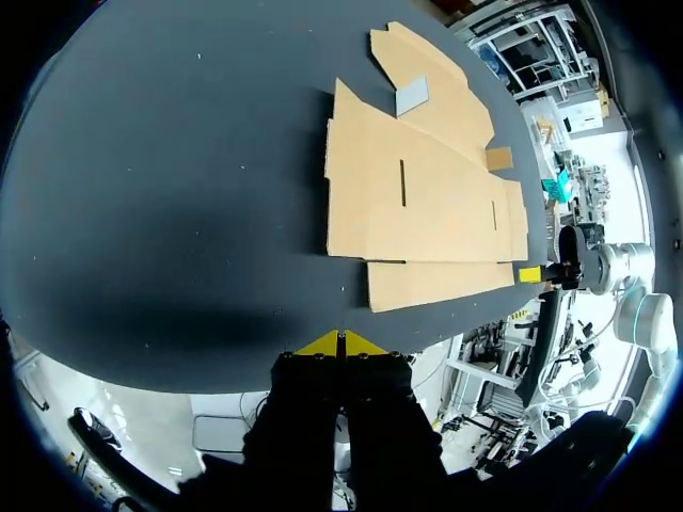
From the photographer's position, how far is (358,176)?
15.6cm

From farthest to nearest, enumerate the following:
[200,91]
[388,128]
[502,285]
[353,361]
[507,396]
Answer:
1. [507,396]
2. [502,285]
3. [388,128]
4. [200,91]
5. [353,361]

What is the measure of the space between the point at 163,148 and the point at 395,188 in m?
0.179

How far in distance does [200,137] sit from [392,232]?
0.159 metres

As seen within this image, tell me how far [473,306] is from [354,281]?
18.1cm

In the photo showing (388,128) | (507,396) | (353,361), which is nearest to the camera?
(353,361)

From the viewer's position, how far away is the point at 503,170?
31.0 cm

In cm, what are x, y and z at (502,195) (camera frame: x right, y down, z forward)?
(25.8, -8.9, 29.3)

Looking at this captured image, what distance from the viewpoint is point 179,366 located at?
0.102 m

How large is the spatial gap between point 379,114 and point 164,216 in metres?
0.188

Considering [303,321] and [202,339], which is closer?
[202,339]

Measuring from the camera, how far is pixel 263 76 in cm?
12.9

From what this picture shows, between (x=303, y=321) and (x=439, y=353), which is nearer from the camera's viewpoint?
(x=303, y=321)

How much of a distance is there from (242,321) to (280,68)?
0.194 meters

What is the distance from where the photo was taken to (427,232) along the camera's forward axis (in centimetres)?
19.8

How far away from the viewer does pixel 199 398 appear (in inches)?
23.55

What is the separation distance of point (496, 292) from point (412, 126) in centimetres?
26.2

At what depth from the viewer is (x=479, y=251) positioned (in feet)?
0.806

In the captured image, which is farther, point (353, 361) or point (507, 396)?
point (507, 396)

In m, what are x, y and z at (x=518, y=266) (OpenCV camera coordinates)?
(0.328, 0.029, 0.330)

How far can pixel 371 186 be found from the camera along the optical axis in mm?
169

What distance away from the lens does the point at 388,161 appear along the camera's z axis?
179 millimetres

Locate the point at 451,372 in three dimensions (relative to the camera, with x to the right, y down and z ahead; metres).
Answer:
(0.863, 0.973, 1.452)
